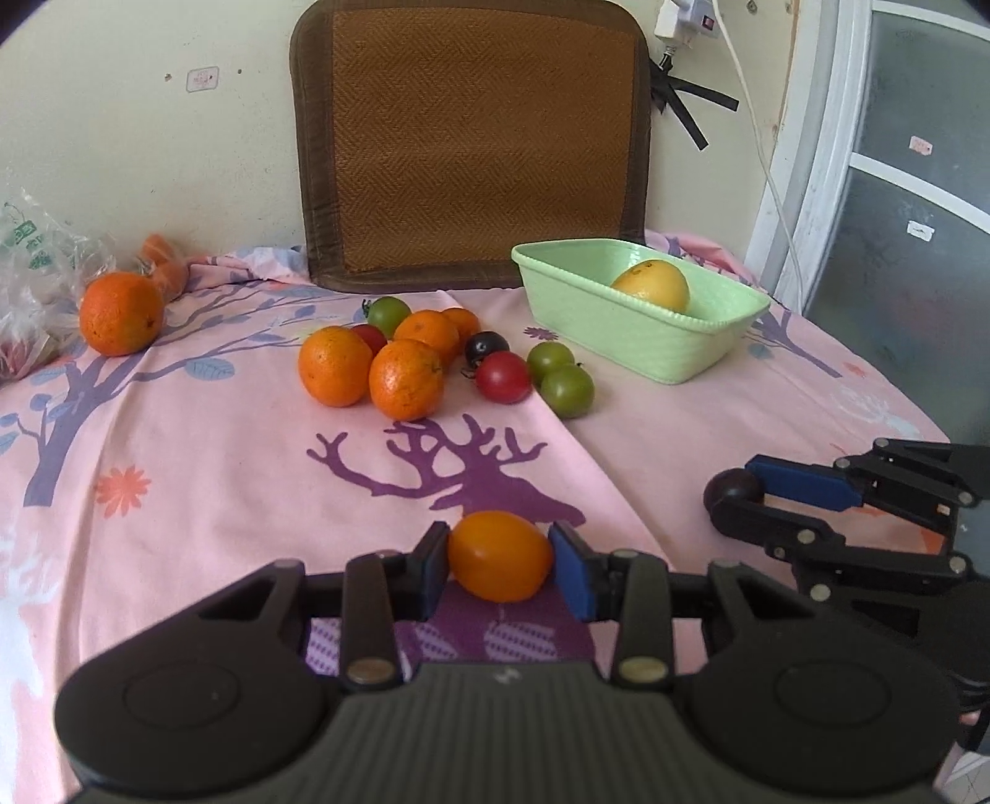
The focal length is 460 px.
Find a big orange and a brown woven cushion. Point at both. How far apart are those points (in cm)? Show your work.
Big orange: at (407, 370), depth: about 20.6 cm
Brown woven cushion: at (455, 135), depth: about 39.0 cm
Gap in the image plane: about 26.3 cm
Depth gap = 39.0 - 20.6 = 18.4 cm
Distance = sqrt(gap in the image plane^2 + depth gap^2) = sqrt(26.3^2 + 18.4^2) = 32.1 cm
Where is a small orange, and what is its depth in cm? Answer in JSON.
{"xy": [335, 359], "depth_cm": 20.9}
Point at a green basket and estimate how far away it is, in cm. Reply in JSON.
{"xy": [668, 347], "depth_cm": 26.4}
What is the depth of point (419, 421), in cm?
22.7
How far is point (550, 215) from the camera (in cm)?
47.5
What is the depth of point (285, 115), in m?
0.33
